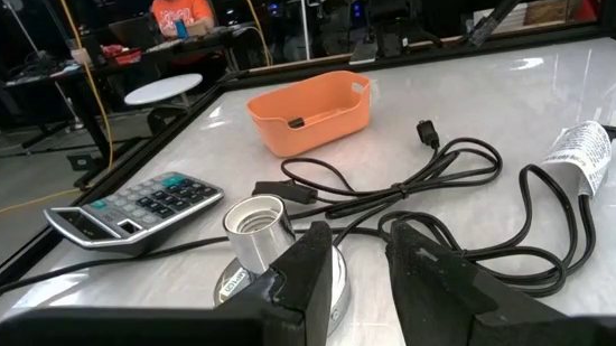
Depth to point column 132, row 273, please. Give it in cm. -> The z-distance from the camera to point column 132, row 273 is 33.5cm.
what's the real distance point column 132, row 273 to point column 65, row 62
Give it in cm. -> The distance separating point column 132, row 273 and point column 65, row 62 is roughly 245.1cm.
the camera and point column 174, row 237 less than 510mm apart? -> yes
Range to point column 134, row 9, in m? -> The distance from the camera to point column 134, row 9 is 3.240m.
